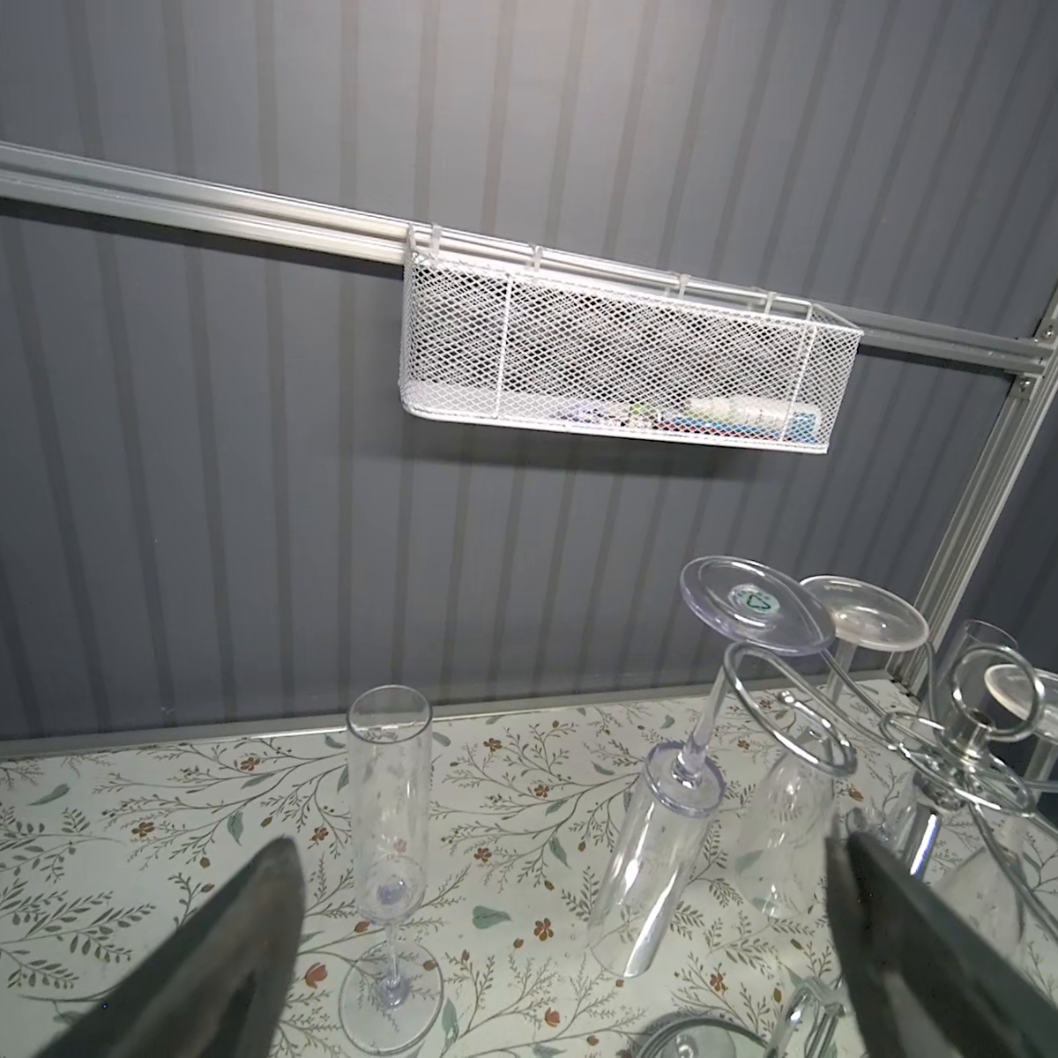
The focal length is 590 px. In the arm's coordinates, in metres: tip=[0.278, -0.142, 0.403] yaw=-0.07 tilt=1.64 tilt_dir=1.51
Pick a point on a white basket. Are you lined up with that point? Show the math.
White basket: pixel (534, 346)
Where the gripper would land, going straight down: below the picture
Gap right in the picture ≈ -0.023 m
Gap up in the picture ≈ 0.388 m
Picture right, in the arm's axes = (cos(yaw), sin(yaw)) = (cos(-0.07), sin(-0.07)) = (0.998, -0.070)
Picture up, in the arm's axes = (-sin(yaw), cos(yaw)) = (0.070, 0.998)
Move = gap right · picture right + gap up · picture up = -0.023 · (0.998, -0.070) + 0.388 · (0.070, 0.998) = (0.004, 0.389) m
Goal = tip + move = (0.278, -0.142) + (0.004, 0.389) = (0.282, 0.247) m
Distance to move = √(0.004² + 0.389²) = 0.389 m
Lined up (within 0.02 m)? 0.389 ≥ 0.02, so no
